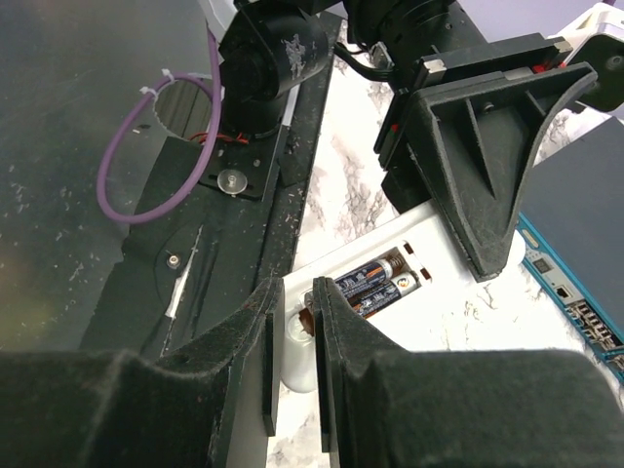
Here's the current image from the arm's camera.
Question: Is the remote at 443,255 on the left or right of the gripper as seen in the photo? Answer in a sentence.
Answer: To line up with the remote at 443,255, the gripper must shift right.

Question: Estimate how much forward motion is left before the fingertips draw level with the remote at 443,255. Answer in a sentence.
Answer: The fingertips would draw even with the remote at 443,255 after a forward move of 0.9 inches.

